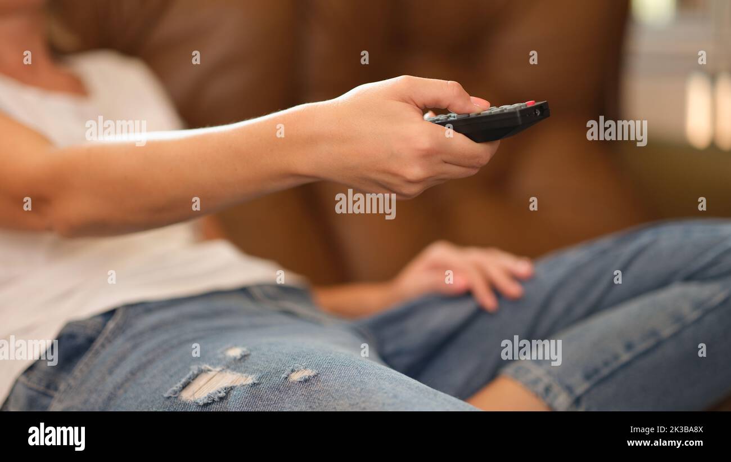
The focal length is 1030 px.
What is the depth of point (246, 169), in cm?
77.0
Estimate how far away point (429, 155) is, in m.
0.725
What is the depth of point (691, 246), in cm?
102.8
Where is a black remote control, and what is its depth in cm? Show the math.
Location: (495, 120)
Edges: (429, 121), (549, 112)
Size in the image = sqrt((549 - 429)^2 + (121 - 112)^2) = 120 px
Real size: about 8.5 cm
Depth = focal length * real size / size in the image = 1030 * 8.5 / 120 = 73.0 cm
